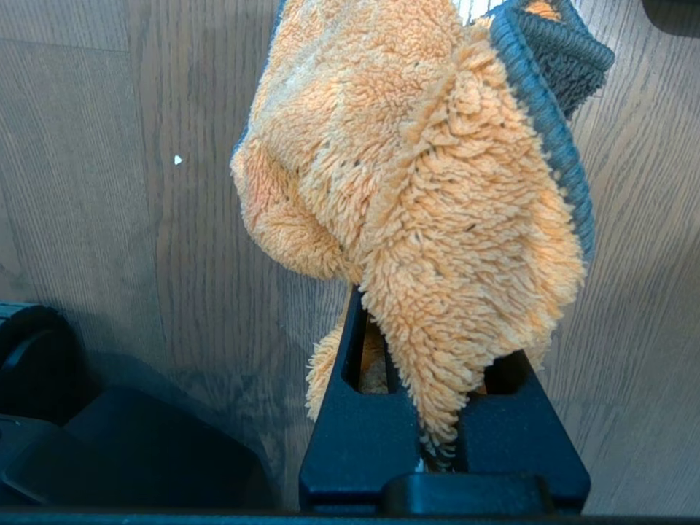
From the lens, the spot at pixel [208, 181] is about 16.3 inches away.
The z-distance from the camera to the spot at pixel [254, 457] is 21.2 inches.
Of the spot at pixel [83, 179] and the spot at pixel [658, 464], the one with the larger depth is the spot at pixel [658, 464].
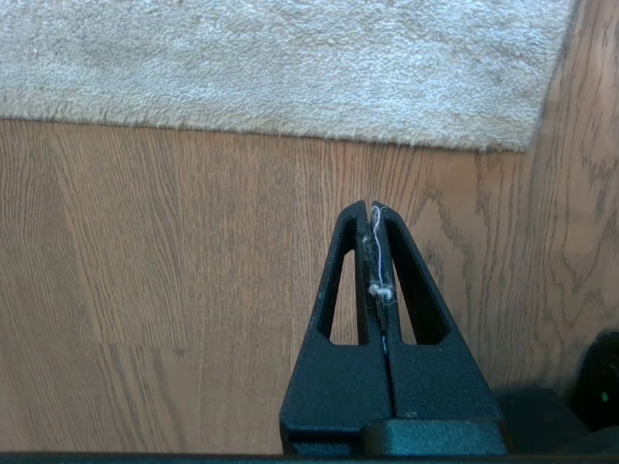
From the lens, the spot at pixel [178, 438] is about 24.0 inches away.
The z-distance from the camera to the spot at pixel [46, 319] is 21.7 inches.
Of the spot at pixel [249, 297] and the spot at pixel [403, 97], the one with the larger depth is the spot at pixel [249, 297].
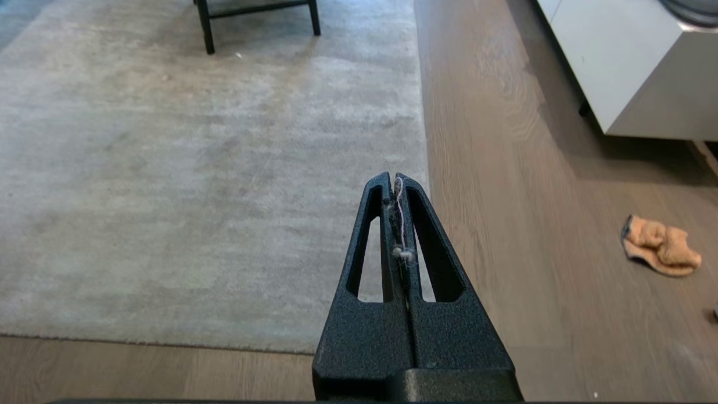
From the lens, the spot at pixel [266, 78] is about 49.7 inches away.
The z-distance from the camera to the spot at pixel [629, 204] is 40.1 inches.
